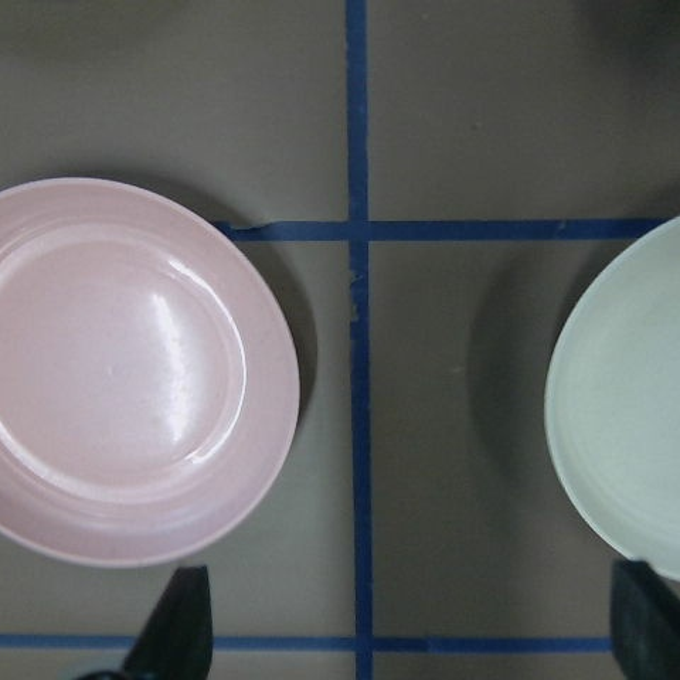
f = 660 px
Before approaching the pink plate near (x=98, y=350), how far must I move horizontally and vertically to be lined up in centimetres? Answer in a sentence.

The sideways and vertical offset from the gripper's axis to the pink plate is 14 cm left and 4 cm up.

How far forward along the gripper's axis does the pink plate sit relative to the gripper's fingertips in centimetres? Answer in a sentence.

The pink plate lies ahead of the gripper tips, along the gripper axis, by 18 cm.

